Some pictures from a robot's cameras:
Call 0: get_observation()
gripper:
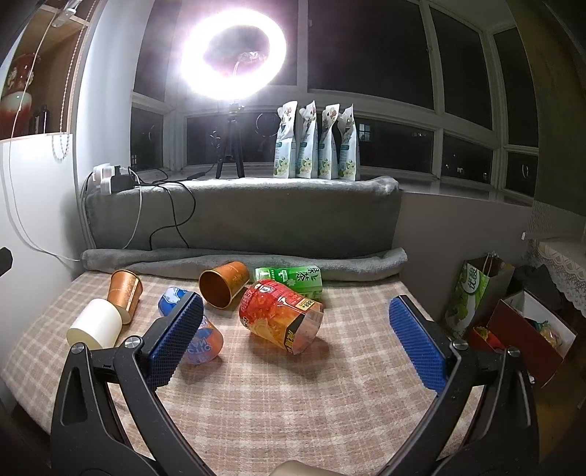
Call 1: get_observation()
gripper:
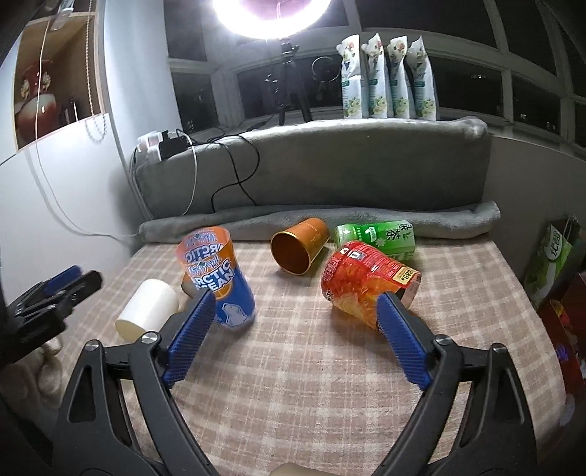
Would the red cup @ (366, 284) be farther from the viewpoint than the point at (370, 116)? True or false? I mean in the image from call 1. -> False.
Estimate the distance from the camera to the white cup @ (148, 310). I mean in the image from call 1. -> 23.2cm.
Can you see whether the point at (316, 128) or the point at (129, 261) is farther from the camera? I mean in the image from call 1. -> The point at (129, 261).
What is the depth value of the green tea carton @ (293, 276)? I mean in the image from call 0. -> 38.3cm.
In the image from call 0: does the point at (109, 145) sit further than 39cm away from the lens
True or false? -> True.
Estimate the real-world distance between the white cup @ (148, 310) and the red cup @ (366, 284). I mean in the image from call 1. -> 26.3cm.
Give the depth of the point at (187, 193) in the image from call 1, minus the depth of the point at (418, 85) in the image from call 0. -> -57.0cm.
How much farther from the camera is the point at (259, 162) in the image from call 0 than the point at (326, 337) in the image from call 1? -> 97.5cm.
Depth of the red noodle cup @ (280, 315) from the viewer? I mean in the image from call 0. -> 26.7cm.
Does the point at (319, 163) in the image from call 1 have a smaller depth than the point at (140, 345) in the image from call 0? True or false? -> False.
